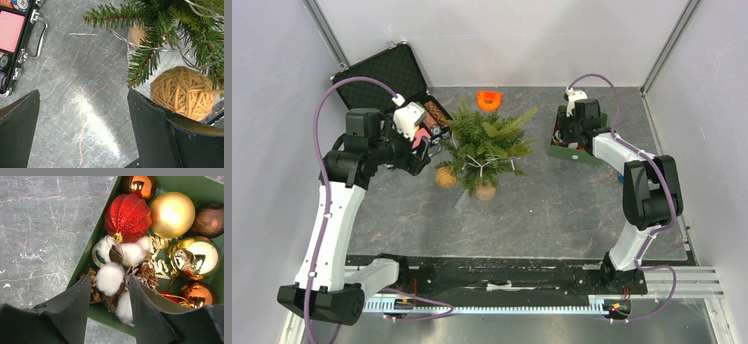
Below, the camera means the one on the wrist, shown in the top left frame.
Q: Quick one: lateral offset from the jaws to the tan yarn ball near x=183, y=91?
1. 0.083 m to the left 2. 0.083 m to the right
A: 2. 0.083 m to the right
